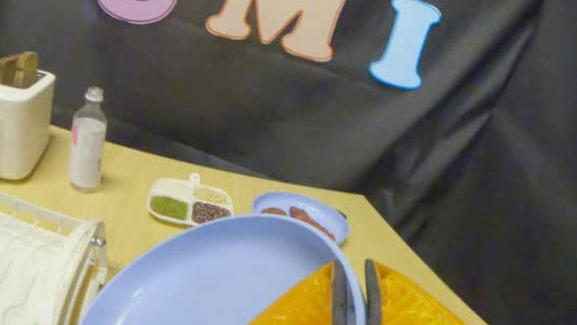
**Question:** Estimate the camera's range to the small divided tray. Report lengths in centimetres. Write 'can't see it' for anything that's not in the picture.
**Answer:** 63.1 centimetres

